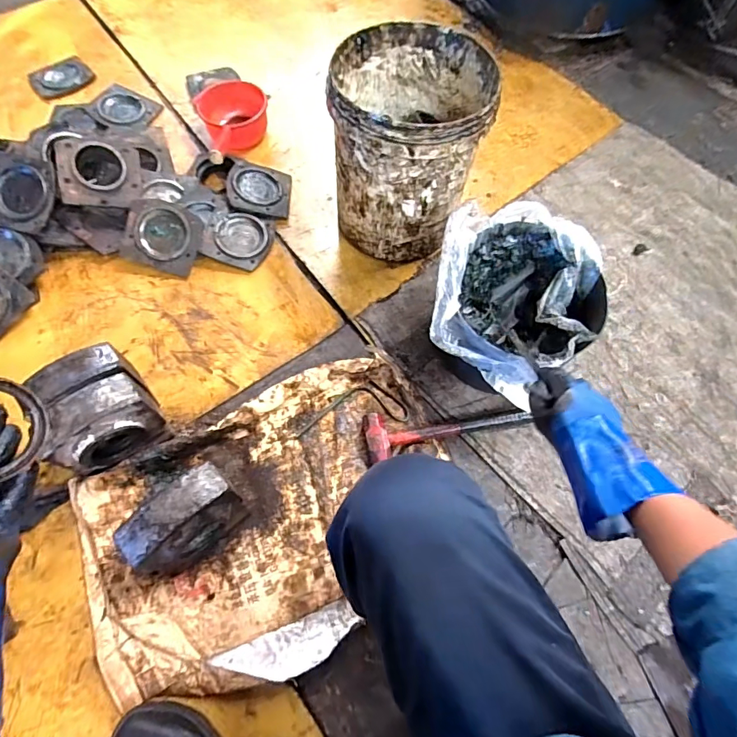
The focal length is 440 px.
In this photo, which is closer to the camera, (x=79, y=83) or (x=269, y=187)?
(x=269, y=187)

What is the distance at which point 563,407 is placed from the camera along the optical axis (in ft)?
1.654

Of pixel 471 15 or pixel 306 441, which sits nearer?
pixel 306 441

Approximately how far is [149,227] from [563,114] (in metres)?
1.066

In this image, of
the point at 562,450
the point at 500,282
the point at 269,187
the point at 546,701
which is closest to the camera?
the point at 546,701

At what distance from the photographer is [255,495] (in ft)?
2.482

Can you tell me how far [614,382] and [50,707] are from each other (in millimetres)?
1056

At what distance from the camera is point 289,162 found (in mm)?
1095

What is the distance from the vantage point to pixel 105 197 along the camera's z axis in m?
0.911

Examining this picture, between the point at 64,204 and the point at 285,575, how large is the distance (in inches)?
33.76

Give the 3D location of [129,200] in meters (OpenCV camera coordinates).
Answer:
(-0.502, -0.353, 0.926)

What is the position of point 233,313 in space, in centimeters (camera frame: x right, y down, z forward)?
(-27.9, -11.2, 91.0)

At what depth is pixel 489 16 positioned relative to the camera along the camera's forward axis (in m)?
1.351

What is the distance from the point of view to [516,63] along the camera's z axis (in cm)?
126.3

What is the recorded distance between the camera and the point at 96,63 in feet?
4.094

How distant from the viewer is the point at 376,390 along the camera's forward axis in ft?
2.746

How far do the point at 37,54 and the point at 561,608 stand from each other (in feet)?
6.201

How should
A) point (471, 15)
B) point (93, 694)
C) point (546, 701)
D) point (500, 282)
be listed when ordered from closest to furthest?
point (546, 701)
point (93, 694)
point (500, 282)
point (471, 15)

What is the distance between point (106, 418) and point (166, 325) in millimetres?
291

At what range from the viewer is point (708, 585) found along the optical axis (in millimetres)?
326

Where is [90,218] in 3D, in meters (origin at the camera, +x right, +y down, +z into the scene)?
(-0.591, -0.318, 0.939)

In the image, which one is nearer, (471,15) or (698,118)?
(698,118)

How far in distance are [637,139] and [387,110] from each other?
651 mm
